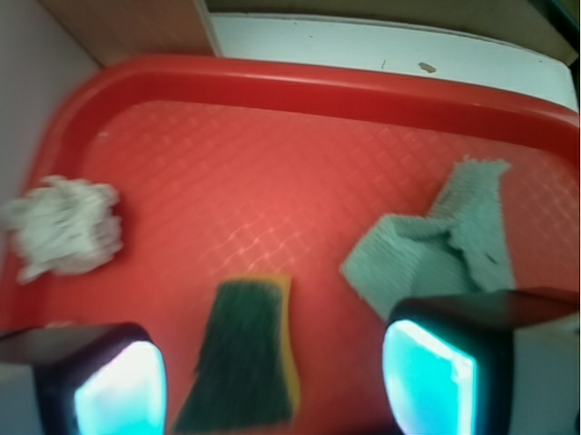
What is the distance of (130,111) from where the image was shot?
0.16m

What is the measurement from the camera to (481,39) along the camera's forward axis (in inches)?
6.16

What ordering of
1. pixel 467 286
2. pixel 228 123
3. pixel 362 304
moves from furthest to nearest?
pixel 228 123, pixel 362 304, pixel 467 286

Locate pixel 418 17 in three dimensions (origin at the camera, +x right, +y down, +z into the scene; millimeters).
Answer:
(80, -115, 158)

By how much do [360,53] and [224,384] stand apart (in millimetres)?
173

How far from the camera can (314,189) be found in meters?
0.14

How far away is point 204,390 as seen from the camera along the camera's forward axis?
100mm

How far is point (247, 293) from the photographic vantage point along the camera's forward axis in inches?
4.15

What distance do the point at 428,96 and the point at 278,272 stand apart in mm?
104

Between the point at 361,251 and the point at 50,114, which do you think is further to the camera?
the point at 50,114

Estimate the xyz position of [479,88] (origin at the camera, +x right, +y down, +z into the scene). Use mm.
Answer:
(93, -61, 129)

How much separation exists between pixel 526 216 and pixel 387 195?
66mm

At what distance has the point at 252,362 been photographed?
0.329ft

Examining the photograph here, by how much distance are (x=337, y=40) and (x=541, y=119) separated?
11.0 cm

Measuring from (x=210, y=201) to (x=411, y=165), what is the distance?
0.10 m

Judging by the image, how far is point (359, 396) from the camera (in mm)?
123

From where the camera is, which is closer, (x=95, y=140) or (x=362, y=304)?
(x=362, y=304)

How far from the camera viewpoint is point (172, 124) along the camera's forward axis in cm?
15.5

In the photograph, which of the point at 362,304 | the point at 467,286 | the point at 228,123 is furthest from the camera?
the point at 228,123

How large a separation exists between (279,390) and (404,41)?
0.600ft

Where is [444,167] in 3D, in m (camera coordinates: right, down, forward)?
(0.079, -0.026, 0.138)

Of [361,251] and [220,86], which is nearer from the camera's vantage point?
[361,251]

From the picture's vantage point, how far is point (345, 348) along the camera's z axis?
0.416ft
